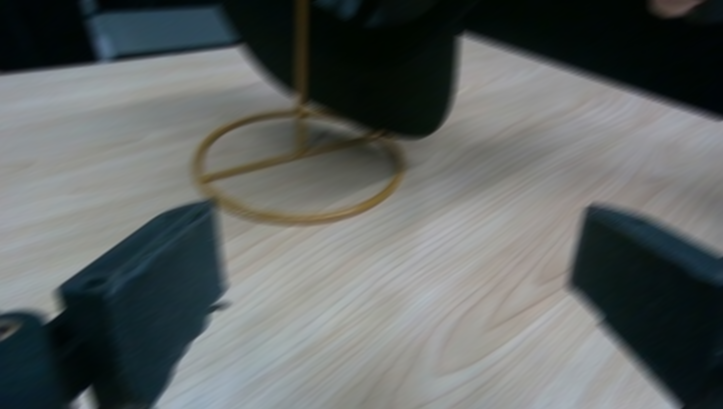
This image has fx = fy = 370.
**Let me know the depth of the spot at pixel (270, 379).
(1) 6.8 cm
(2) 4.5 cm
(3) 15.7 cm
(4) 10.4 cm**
(3)

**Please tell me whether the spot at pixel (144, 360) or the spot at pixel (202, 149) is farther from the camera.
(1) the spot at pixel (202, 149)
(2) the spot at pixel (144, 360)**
(1)

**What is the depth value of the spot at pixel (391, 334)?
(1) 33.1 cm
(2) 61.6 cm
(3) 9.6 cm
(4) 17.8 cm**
(4)

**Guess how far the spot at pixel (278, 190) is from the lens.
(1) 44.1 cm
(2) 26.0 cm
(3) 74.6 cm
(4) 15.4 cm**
(2)

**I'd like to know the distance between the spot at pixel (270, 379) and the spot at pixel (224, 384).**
1.9 cm

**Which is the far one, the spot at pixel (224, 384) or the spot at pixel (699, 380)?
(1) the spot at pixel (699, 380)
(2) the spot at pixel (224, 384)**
(2)

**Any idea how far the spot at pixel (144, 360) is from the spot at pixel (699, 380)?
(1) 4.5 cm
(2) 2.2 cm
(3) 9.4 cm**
(3)

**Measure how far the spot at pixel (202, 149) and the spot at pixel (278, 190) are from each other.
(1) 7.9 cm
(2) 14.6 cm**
(1)

